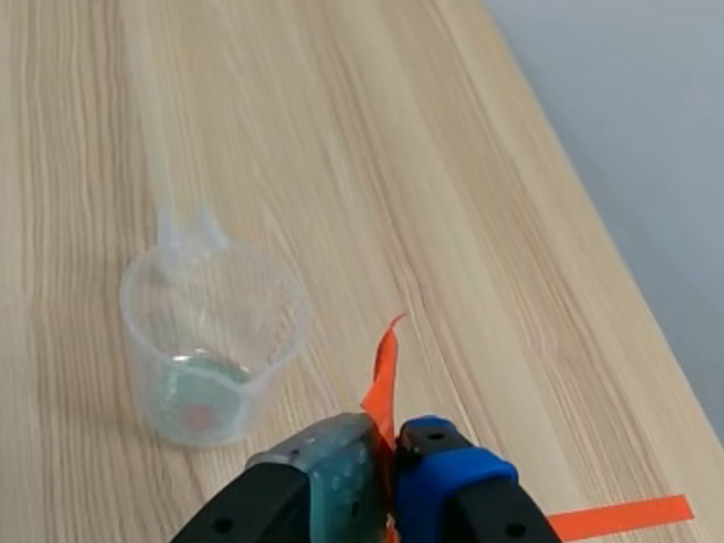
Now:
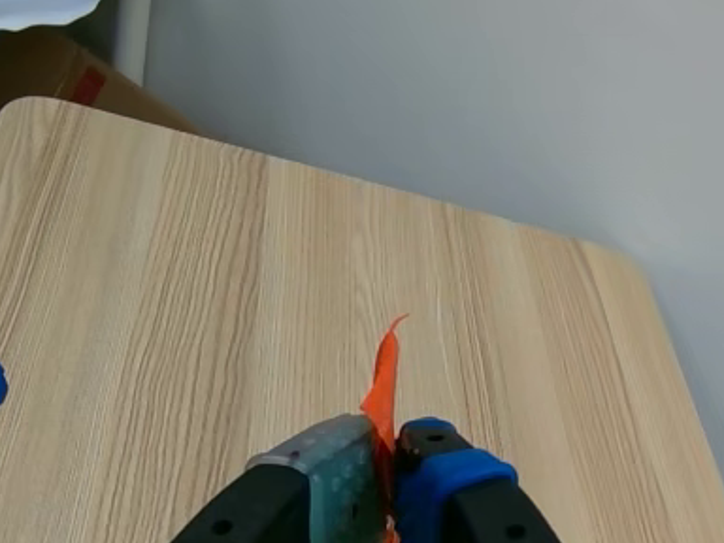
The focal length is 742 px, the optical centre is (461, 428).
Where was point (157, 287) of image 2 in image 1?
[24, 15]
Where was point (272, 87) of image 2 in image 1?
out of view
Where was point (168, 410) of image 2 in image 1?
[63, 111]
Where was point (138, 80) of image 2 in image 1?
out of view
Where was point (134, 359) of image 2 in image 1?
[20, 73]
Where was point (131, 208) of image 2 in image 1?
out of view
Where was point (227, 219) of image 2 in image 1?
out of view
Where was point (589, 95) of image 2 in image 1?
out of view
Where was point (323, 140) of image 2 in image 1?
out of view
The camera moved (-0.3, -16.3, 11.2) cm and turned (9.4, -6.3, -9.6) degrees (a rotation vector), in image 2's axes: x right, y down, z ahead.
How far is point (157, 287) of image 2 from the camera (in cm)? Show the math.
Match in image 1: (24, 15)
Lens distortion: too large to triangulate
Estimated depth ≈ 52.1 cm
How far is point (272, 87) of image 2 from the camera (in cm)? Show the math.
Match in image 1: out of view, so can't triangulate
Estimated depth ≈ 87.4 cm
